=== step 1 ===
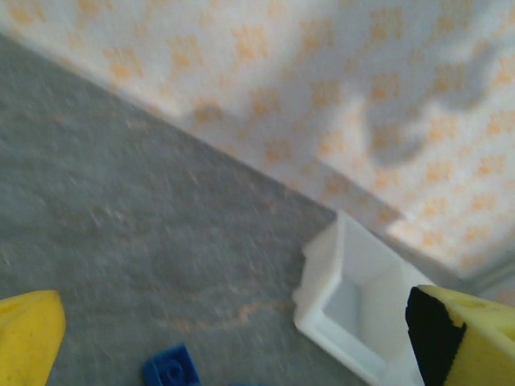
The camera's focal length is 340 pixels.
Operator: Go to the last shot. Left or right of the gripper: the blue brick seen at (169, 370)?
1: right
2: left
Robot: 2
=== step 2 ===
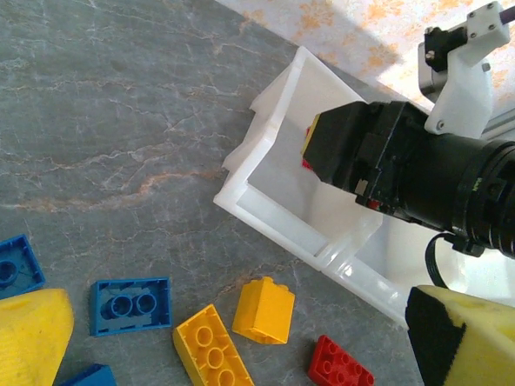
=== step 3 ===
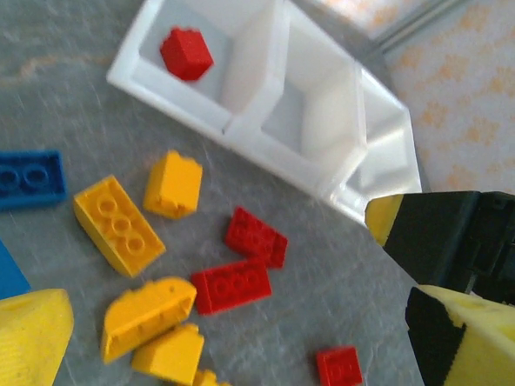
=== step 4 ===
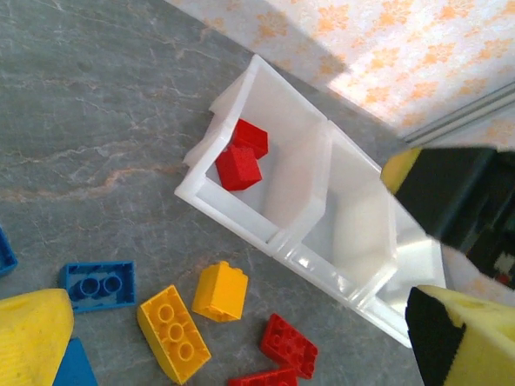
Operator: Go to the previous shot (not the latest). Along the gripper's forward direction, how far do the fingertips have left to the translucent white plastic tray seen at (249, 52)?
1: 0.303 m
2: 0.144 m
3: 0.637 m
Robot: 1
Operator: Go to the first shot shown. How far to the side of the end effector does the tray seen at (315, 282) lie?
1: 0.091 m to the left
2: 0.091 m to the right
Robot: 2
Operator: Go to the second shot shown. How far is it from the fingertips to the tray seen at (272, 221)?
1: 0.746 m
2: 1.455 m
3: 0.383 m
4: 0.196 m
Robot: 4
